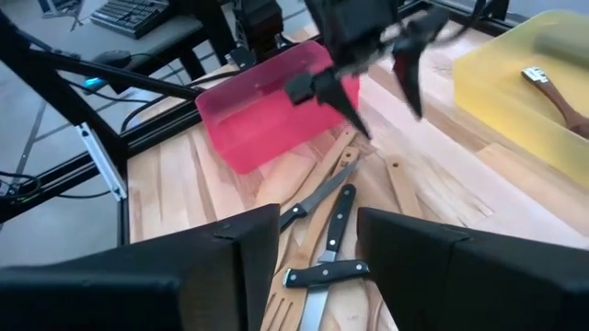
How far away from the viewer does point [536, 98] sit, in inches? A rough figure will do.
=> 17 in
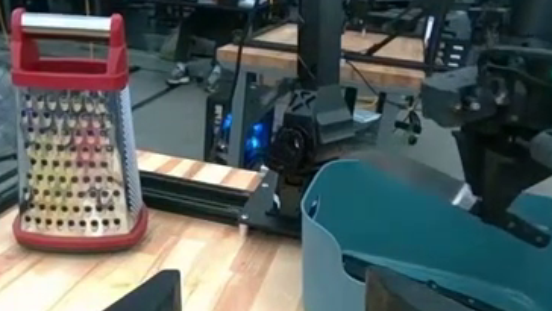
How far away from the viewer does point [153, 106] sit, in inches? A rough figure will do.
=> 148 in
